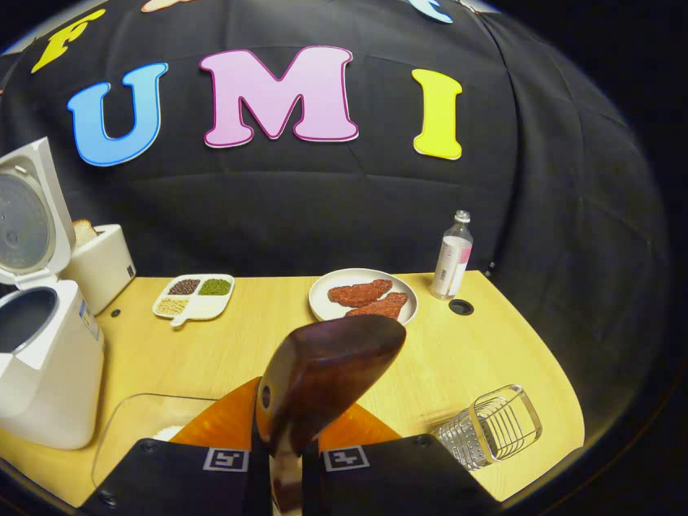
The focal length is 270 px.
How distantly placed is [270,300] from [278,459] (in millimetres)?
454

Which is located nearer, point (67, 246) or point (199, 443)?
point (199, 443)

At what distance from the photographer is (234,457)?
55mm

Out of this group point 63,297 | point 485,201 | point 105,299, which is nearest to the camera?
point 63,297

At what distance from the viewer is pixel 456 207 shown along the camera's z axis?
761mm

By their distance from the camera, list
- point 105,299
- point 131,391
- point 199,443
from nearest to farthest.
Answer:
1. point 199,443
2. point 131,391
3. point 105,299

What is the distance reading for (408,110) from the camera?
1.924 ft

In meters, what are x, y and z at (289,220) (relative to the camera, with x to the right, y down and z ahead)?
(-0.135, -0.108, 0.645)

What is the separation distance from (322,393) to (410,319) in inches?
15.37

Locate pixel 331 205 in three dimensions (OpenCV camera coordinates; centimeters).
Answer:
(-3.0, -15.0, 65.6)

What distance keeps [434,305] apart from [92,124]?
3.100 feet

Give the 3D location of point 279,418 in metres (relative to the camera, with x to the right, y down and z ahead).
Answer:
(-0.016, 0.055, 0.063)

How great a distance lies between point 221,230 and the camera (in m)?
0.608

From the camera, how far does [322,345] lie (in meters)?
0.062

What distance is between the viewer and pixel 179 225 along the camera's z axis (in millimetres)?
567

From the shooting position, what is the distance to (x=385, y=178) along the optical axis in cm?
65.8

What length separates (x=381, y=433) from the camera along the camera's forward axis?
82 mm

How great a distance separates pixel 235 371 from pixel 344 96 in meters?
0.688

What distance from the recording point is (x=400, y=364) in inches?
14.48

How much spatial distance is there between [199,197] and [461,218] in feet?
1.941

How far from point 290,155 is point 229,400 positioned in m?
0.593

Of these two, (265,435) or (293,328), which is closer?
(265,435)

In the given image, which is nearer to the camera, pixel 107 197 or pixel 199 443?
pixel 199 443
